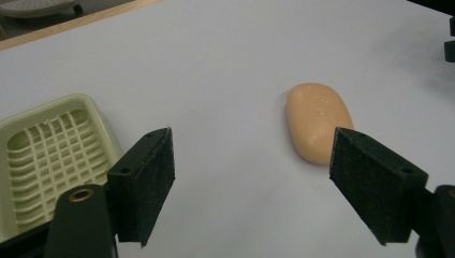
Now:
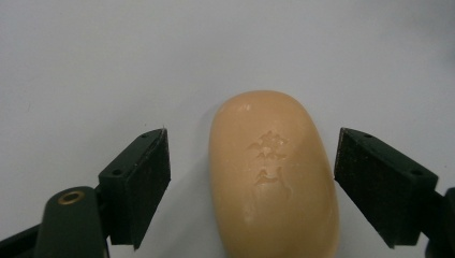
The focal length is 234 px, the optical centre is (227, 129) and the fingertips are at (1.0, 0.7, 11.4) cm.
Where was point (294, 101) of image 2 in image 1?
[332, 89]
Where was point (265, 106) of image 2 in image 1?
[317, 88]
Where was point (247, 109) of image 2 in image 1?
[308, 88]
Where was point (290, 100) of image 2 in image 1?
[330, 88]
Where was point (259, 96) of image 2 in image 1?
[313, 84]
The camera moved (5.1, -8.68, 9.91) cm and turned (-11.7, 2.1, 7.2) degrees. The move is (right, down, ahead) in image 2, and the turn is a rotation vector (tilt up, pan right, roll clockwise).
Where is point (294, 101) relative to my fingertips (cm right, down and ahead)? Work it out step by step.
In image 1: (332, 89)
Lens distortion: small
Without the rotation = (332, 89) rotated by (11.7, -2.1, -7.2) degrees = (319, 25)
Parallax in y = 25 - 101 = -76 px
Pixels from centre = 25 - 129 = -104 px
Depth = (focal length × move down - pixels from centre × move ahead) / parallax = (234 × (-8.68) - (-104) × 9.91) / (-76) = (-2031.12 - (-1030.64)) / (-76) = -1000.48 / (-76) = 13.2 cm
Right of the camera = (x - centre x) × depth / focal length = (294 - 227) × 13.2 / 234 = 3.8 cm
Down from the camera = (y - centre y) × depth / focal length = (101 - 129) × 13.2 / 234 = -1.6 cm
From the fingertips = (right, down, depth) - fingertips = (3.8, -1.6, 13.2) - (1.0, 0.7, 11.4) = (2.8, -2.3, 1.8) cm
Is that point where the fingertips would close? no
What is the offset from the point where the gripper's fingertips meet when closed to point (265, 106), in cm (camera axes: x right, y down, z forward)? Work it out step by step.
In image 1: (317, 88)
Lens distortion: small
Without the rotation = (317, 88) rotated by (11.7, -2.1, -7.2) degrees = (303, 26)
Parallax in y = 26 - 106 = -80 px
Pixels from centre = 26 - 129 = -103 px
Depth = (focal length × move down - pixels from centre × move ahead) / parallax = (234 × (-8.68) - (-103) × 9.91) / (-80) = (-2031.12 - (-1020.73)) / (-80) = -1010.39 / (-80) = 12.6 cm
Right of the camera = (x - centre x) × depth / focal length = (265 - 227) × 12.6 / 234 = 2.0 cm
Down from the camera = (y - centre y) × depth / focal length = (106 - 129) × 12.6 / 234 = -1.2 cm
From the fingertips = (right, down, depth) - fingertips = (2.0, -1.2, 12.6) - (1.0, 0.7, 11.4) = (1.0, -1.9, 1.2) cm
Is that point where the fingertips would close? no
